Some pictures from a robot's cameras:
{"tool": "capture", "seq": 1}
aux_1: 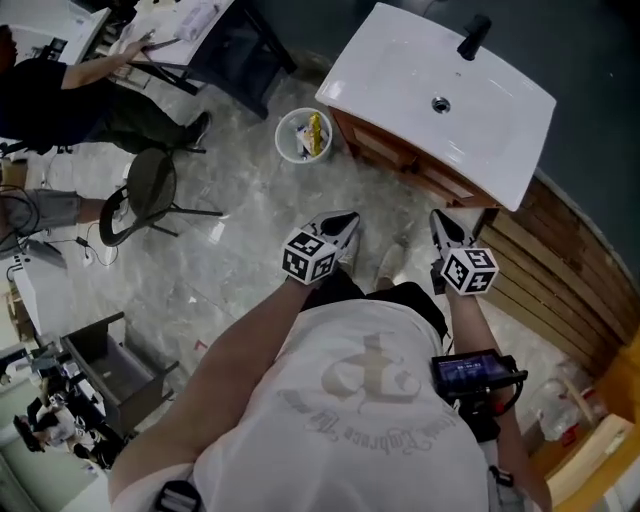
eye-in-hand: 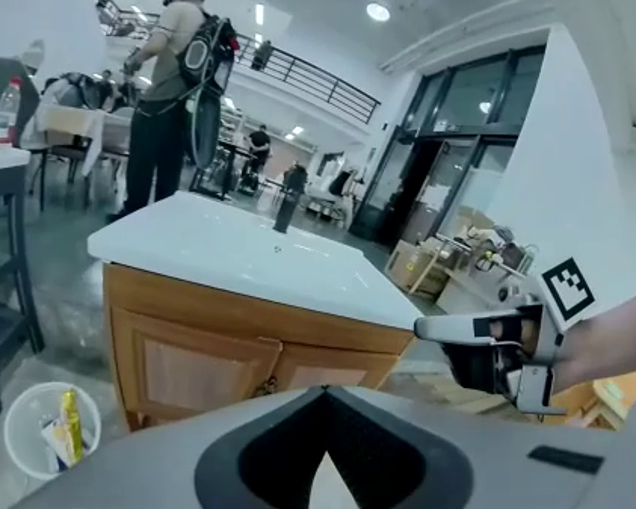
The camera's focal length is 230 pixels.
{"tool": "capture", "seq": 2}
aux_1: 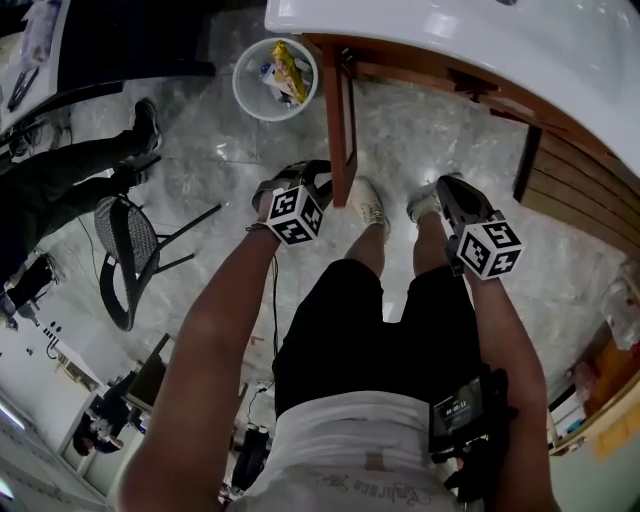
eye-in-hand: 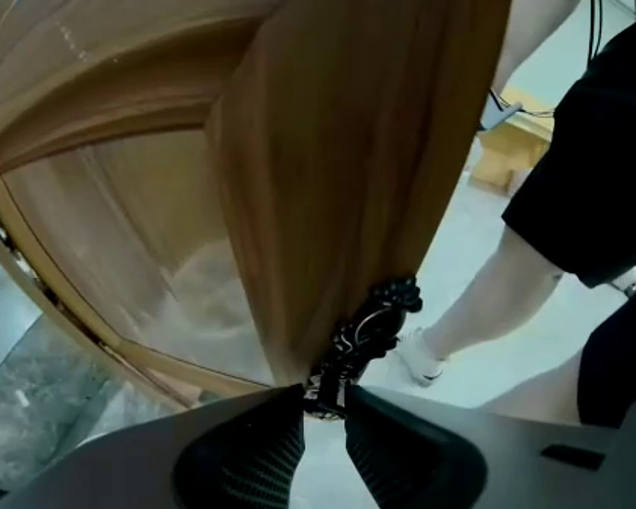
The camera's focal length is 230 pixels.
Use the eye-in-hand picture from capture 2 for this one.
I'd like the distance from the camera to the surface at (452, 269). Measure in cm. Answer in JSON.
{"estimate_cm": 98.4}

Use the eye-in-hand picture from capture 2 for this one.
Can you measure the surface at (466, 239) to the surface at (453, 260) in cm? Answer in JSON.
{"estimate_cm": 25.4}

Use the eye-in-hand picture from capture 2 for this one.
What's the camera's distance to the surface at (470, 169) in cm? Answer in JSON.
{"estimate_cm": 156.8}

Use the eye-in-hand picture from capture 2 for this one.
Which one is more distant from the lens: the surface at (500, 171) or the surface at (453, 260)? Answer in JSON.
{"estimate": "surface at (500, 171)"}

